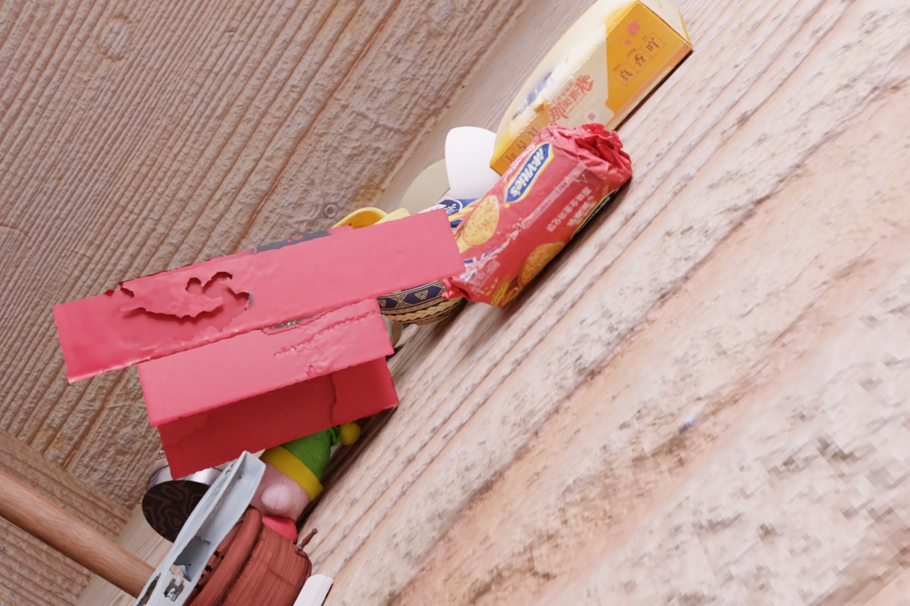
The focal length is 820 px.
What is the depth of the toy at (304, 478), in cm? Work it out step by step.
Opposite edges: (354, 421), (283, 537)
Actual span ≈ 13.1 cm
Apparent span = √((354 − 283)² + (537 − 421)²) = 136 px
Distance from the camera = focal length × actual span / apparent span = 820 × 13.1 / 136 = 79.0 cm
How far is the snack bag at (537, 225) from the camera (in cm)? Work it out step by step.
Opposite edges: (608, 130), (445, 298)
Actual span ≈ 18.0 cm
Apparent span = √((608 − 445)² + (298 − 130)²) = 234 px
Distance from the camera = focal length × actual span / apparent span = 820 × 18.0 / 234 = 63.1 cm
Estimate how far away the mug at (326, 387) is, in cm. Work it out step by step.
Opposite edges: (264, 401), (376, 401)
Actual span ≈ 12.5 cm
Apparent span = 376 − 264 = 112 px
Distance from the camera = focal length × actual span / apparent span = 820 × 12.5 / 112 = 91.5 cm
